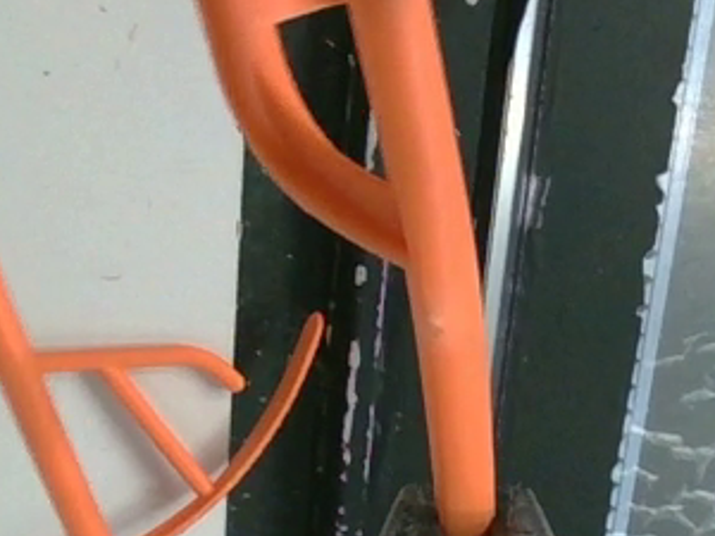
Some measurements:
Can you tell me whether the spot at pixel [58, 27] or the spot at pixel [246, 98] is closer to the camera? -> The spot at pixel [246, 98].
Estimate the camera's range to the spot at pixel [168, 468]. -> 36.0 centimetres.
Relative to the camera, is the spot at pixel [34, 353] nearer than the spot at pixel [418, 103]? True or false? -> False.
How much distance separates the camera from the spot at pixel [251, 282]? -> 36.0 centimetres.
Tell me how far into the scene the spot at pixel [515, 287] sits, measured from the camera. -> 38.1 centimetres.
